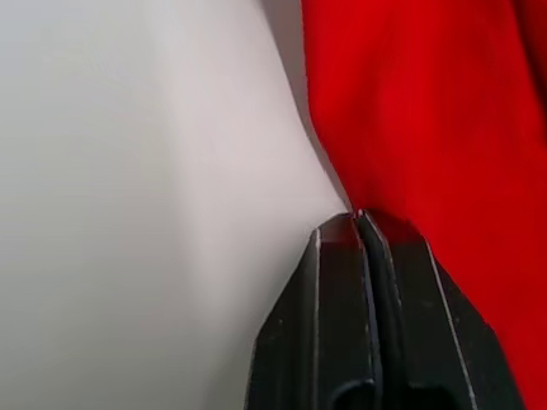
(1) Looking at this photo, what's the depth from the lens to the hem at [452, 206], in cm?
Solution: It's roughly 10cm from the lens.
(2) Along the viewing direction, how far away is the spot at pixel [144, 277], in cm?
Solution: Somewhere near 9cm.
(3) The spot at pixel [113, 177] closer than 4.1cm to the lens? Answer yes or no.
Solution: no
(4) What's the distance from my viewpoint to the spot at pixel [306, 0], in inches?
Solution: I'd say 4in.
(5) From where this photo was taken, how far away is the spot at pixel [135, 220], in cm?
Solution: Roughly 10cm from the viewpoint.
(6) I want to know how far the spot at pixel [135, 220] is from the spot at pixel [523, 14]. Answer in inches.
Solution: Estimated: 4in.
